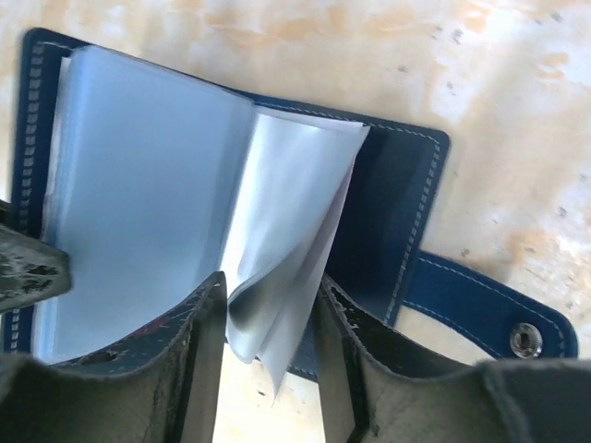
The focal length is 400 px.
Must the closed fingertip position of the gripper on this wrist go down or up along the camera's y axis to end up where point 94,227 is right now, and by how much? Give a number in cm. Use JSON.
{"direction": "up", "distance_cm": 2.0}

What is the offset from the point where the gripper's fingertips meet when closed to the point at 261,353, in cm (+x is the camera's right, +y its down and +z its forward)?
(-0.3, 2.9, 0.4)

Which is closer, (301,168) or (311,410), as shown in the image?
(301,168)

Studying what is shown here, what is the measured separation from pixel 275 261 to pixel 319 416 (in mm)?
76

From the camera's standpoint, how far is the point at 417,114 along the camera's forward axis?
141 millimetres

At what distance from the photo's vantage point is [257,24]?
0.513 ft

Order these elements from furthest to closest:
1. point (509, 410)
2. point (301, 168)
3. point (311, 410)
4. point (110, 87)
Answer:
point (311, 410) → point (301, 168) → point (110, 87) → point (509, 410)

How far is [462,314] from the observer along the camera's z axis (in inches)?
5.59

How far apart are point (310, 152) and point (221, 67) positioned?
63mm

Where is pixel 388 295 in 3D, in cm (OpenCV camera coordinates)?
(3.4, 2.8, 14.9)

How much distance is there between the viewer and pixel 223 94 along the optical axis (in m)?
0.133

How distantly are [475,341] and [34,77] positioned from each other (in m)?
0.159

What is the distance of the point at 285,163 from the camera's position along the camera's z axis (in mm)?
135

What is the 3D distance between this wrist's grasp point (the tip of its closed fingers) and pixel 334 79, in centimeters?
7.8

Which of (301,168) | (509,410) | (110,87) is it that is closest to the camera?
(509,410)

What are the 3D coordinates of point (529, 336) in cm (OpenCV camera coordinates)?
(7.8, 3.8, 13.4)

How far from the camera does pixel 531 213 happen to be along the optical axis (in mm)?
134

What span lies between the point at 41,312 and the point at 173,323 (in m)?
0.054

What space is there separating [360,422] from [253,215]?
0.092m

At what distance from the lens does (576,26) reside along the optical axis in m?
0.125

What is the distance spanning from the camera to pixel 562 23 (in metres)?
0.126

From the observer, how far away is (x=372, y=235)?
0.487ft

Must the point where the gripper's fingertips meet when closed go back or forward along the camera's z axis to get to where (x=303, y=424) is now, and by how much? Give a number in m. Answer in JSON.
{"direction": "forward", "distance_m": 0.019}

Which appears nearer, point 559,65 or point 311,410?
point 559,65

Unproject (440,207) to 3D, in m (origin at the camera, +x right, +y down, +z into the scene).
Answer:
(0.051, -0.005, 0.142)

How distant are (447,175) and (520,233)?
0.030m

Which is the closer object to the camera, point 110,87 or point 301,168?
point 110,87
